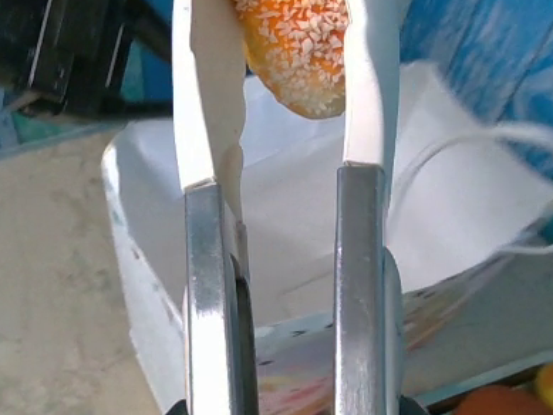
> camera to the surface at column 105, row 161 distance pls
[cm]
Roughly 26.7 cm from the viewpoint.
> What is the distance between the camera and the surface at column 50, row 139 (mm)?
708 mm from the camera.
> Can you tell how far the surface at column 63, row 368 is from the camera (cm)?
Close to 46.7 cm.
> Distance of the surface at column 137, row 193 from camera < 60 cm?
Yes
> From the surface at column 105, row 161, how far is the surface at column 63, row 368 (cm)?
approx 27.4 cm
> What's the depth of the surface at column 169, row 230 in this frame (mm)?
Somewhere near 282 mm.
